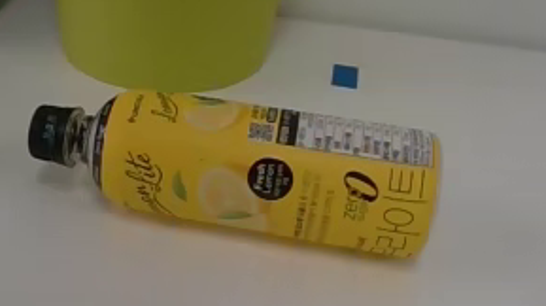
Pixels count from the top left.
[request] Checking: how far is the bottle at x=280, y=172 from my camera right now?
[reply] 35.1 cm
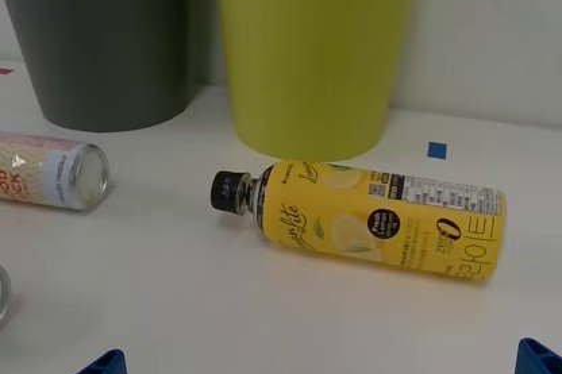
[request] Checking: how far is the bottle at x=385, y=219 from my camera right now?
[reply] 35.1 cm
